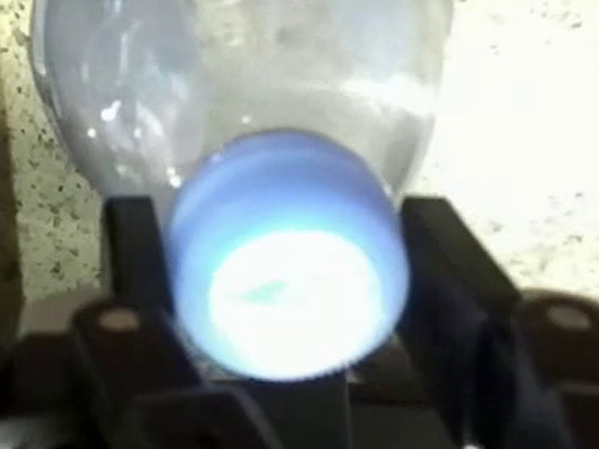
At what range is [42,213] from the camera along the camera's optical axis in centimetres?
42.6

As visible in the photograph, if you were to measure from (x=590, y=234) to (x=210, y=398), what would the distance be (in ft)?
1.179

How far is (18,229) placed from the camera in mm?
429

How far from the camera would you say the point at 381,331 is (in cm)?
16.0

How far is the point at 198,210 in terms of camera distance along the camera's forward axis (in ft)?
0.512

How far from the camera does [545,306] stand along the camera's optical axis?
0.137 m

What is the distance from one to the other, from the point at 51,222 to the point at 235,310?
288 mm

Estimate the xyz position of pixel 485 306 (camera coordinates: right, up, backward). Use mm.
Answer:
(22, -10, -141)

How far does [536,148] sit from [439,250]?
0.279 metres

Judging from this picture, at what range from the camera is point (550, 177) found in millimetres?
431

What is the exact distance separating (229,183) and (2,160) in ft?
0.912

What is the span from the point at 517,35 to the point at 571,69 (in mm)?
24

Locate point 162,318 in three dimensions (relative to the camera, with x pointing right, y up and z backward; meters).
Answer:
(-0.016, -0.011, -0.127)

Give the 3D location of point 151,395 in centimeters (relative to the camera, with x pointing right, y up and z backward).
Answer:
(-1.4, -1.6, -10.5)

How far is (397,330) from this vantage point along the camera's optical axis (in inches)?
6.80

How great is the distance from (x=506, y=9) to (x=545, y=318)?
0.278m

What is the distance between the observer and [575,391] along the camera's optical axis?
11.2 cm

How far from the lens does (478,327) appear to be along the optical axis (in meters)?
0.142
